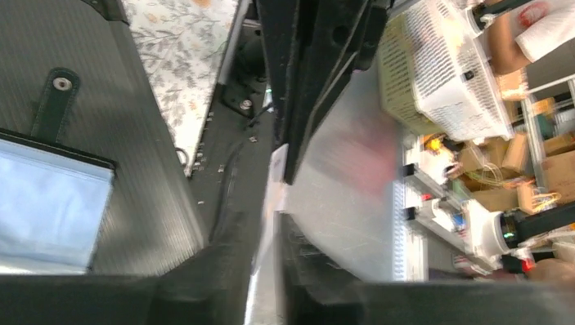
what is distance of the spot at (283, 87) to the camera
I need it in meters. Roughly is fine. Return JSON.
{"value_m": 0.17}
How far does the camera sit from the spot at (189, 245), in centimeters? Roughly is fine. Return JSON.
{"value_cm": 30}
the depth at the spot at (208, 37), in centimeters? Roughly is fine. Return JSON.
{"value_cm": 54}
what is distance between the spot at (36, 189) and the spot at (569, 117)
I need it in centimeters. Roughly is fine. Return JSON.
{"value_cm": 492}
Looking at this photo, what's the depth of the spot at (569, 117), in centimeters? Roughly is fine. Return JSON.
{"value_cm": 394}
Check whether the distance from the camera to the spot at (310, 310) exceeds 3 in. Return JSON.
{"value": false}
